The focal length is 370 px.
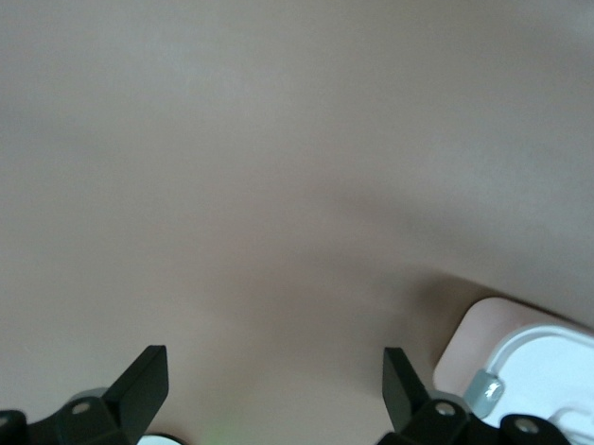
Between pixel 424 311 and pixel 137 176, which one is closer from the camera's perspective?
pixel 137 176

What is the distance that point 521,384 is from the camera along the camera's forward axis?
0.449 metres

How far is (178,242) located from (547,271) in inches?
23.17

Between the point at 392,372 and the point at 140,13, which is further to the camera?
the point at 140,13

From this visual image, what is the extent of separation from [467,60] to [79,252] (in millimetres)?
646

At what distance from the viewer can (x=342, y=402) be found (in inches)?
25.41

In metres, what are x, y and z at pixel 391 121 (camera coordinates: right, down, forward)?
(0.135, -0.145, 0.526)

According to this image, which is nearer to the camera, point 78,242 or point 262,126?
point 262,126

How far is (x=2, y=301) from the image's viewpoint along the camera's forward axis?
0.602 meters

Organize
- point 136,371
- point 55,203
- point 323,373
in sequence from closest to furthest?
1. point 136,371
2. point 55,203
3. point 323,373

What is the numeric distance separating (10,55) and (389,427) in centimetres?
84.1

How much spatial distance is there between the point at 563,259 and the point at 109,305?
73.8 cm

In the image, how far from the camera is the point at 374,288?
1.937 ft

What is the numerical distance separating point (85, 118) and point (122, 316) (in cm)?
31.9

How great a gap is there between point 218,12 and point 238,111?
13.0cm

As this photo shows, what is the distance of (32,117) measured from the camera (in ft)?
1.737

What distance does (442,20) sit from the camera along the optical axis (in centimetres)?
49.3

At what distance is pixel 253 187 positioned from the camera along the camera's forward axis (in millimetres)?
552

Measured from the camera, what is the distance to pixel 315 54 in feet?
1.657

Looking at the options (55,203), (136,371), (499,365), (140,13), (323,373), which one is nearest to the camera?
(136,371)

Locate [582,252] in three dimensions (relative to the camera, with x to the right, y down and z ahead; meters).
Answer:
(0.450, 0.048, 0.571)

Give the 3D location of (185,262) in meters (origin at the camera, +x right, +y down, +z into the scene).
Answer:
(-0.177, 0.063, 0.583)

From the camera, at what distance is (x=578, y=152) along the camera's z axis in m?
0.533
